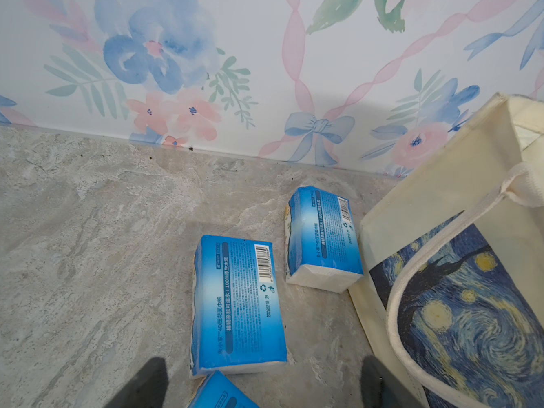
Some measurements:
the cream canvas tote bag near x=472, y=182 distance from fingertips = 27 centimetres
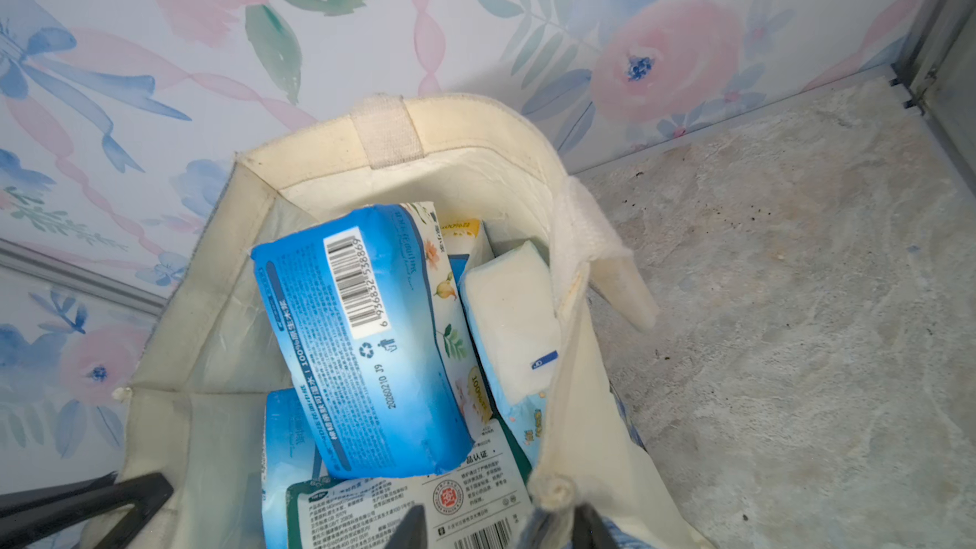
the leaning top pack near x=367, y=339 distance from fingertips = 13 centimetres
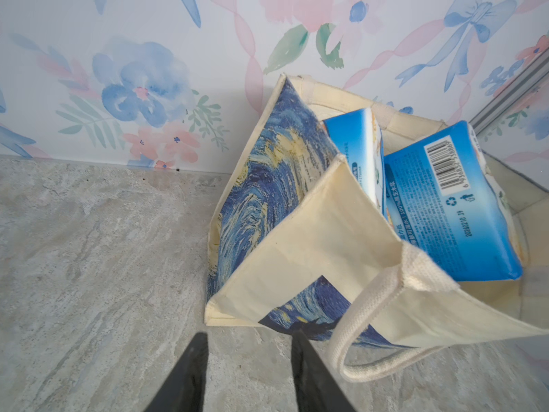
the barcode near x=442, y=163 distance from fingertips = 22 centimetres
